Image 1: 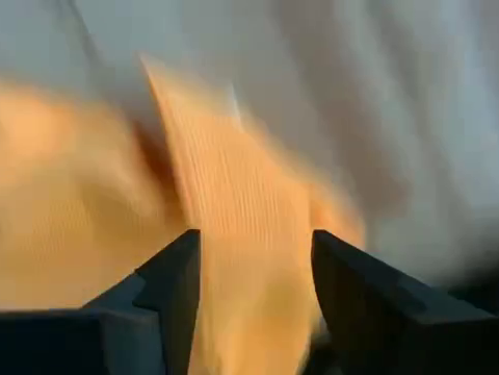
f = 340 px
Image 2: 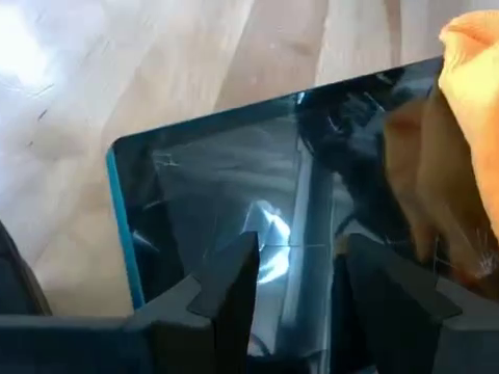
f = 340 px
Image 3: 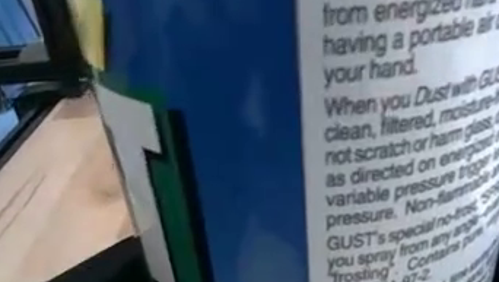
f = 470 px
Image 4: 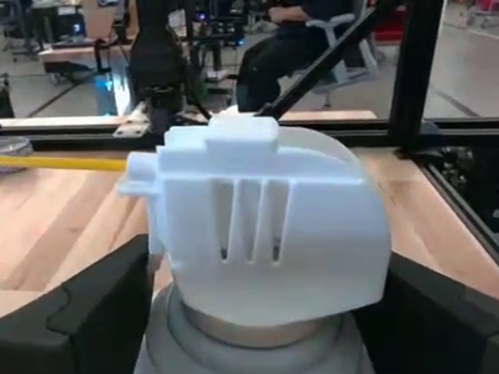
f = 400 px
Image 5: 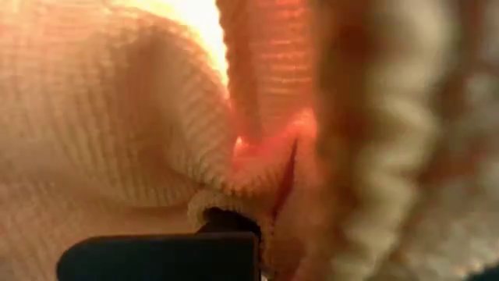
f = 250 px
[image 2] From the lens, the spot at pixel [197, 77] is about one hundred sixty-three millimetres away.
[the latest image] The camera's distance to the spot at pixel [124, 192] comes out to ninety-two millimetres.
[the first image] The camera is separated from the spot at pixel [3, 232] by one hundred seventy-seven millimetres.
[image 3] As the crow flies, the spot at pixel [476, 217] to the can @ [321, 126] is twenty-eight millimetres.
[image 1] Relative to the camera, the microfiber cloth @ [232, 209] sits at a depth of one hundred forty-six millimetres.
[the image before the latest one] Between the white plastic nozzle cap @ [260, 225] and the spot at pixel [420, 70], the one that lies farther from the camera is the spot at pixel [420, 70].
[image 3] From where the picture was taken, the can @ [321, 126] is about forty-nine millimetres away.
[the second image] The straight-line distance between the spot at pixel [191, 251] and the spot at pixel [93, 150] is sixty-one millimetres.
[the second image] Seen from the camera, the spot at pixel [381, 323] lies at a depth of seventy-eight millimetres.
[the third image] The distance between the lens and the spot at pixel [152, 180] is sixty-one millimetres.
